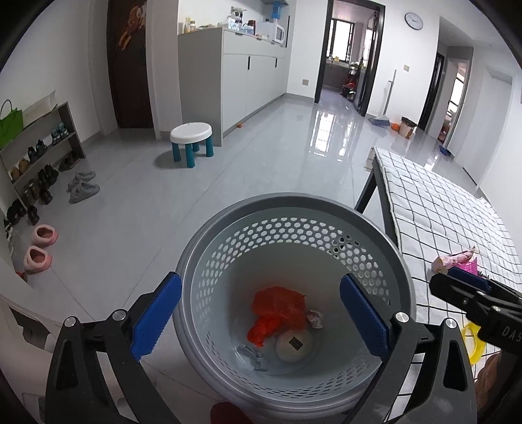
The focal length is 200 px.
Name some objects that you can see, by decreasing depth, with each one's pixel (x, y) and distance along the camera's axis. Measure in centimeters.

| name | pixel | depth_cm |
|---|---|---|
| broom | [383, 121] | 225.7 |
| trash can | [407, 127] | 205.8 |
| white stool | [190, 135] | 101.4 |
| red plastic bag | [277, 308] | 34.0 |

